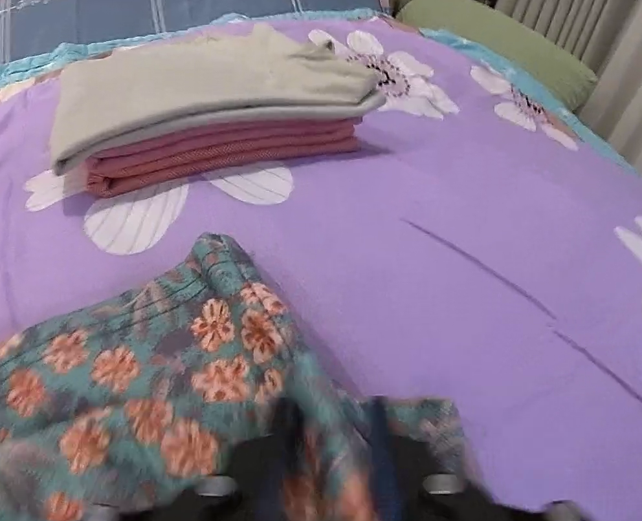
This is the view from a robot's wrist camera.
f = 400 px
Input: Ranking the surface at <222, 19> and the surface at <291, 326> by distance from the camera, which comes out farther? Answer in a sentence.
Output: The surface at <222, 19> is deeper.
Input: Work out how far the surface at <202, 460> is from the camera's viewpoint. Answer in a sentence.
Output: It's roughly 11.9 cm from the lens.
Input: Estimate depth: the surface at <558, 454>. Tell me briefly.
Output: 14.8 cm.
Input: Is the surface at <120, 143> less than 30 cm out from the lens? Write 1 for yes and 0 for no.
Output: 1
